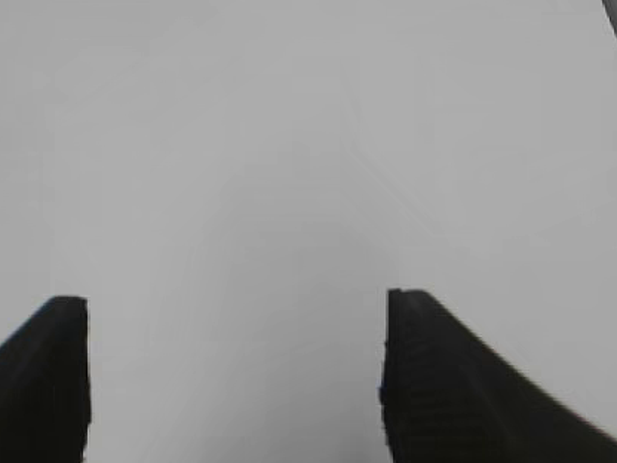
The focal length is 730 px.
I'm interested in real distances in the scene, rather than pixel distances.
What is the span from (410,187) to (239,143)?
0.105 meters

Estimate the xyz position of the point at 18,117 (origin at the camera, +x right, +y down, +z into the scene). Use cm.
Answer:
(-17.8, -6.9, 43.3)

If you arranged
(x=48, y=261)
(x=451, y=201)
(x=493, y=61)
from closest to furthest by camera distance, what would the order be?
(x=48, y=261) < (x=451, y=201) < (x=493, y=61)

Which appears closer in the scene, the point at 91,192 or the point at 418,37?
the point at 91,192

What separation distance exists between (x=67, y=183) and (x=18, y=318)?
0.086 meters

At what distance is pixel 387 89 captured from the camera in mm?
470

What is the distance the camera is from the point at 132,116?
1.445 ft

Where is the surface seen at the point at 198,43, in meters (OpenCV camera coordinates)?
(-0.074, -0.126, 0.478)

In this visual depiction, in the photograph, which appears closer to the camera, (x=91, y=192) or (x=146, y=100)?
(x=91, y=192)

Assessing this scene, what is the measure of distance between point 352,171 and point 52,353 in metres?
0.347

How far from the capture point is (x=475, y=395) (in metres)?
0.089

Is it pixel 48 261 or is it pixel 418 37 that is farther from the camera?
pixel 418 37

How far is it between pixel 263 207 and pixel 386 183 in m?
0.074

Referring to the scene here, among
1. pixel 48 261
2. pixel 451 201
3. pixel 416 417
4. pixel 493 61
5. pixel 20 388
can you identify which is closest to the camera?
pixel 20 388

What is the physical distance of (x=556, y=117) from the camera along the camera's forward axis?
46.8 centimetres

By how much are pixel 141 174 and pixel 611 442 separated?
36.4 cm

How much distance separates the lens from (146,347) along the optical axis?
361 millimetres

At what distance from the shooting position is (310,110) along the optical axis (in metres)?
0.455

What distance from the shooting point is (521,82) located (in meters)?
0.483

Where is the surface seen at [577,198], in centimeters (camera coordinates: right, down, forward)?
(15.4, -2.0, 43.6)

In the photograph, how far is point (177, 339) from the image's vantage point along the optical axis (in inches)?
14.38

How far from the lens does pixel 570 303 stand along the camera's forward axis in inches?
15.66

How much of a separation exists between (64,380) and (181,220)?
0.307 metres
